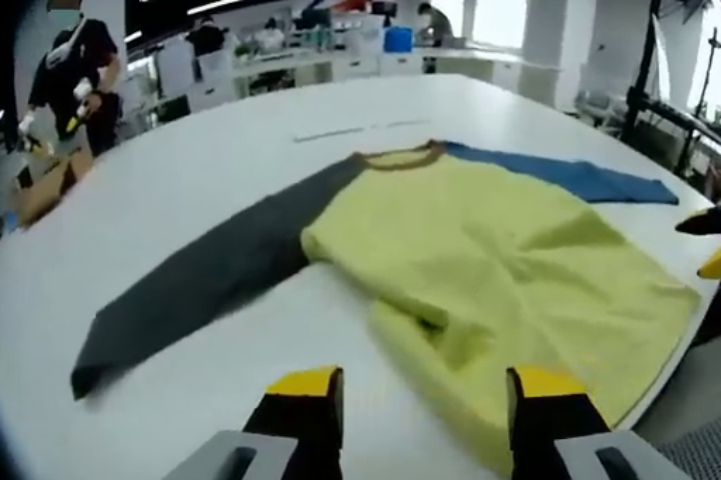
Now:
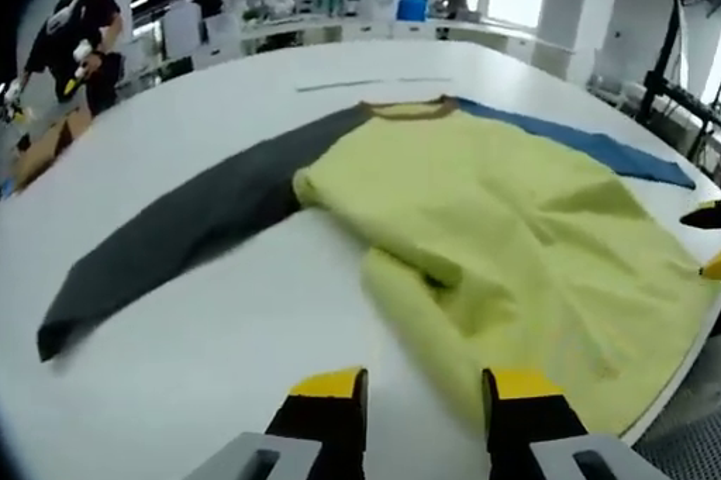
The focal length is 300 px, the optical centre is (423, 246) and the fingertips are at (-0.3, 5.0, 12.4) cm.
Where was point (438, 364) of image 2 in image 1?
[433, 399]
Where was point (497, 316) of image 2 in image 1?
[479, 349]
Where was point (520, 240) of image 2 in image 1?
[497, 282]
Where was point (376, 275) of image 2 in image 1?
[380, 324]
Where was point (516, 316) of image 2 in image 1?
[495, 348]
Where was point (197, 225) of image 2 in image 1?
[217, 280]
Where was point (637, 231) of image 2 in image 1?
[614, 258]
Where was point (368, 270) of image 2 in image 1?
[373, 321]
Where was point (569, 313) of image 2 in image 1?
[543, 343]
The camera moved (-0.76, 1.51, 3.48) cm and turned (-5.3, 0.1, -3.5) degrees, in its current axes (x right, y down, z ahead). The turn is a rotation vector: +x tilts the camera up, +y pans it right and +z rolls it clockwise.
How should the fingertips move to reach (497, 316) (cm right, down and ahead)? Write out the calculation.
In image 1: (479, 349)
Lens distortion: small
Without the rotation = (479, 349) rotated by (5.3, -0.1, 3.5) degrees = (472, 322)
Disparity in x = 472 - 497 = -25 px
Pixels from centre = 472 - 423 = 49 px
Depth = (focal length * move right - pixels from centre * move ahead) / disparity = (300 * (-0.76) - 49 * 3.48) / (-25) = (-228 - 170.52) / (-25) = -398.52 / (-25) = 15.9 cm
Right of the camera: about 4.1 cm
Down from the camera: about 3.9 cm
Offset = (right, down, depth) - fingertips = (4.1, 3.9, 15.9) - (-0.3, 5.0, 12.4) = (4.4, -1.1, 3.5) cm
Between the fingers? no
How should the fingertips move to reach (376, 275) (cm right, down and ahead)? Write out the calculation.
In image 1: (380, 324)
Lens distortion: too large to triangulate
Depth by eye: about 18.0 cm
Right of the camera = (x - centre x) * depth / focal length = (376 - 423) * 18.0 / 300 = -2.8 cm
Down from the camera = (y - centre y) * depth / focal length = (275 - 246) * 18.0 / 300 = 1.7 cm
Offset = (right, down, depth) - fingertips = (-2.8, 1.7, 18.0) - (-0.3, 5.0, 12.4) = (-2.5, -3.3, 5.6) cm
Between the fingers? no
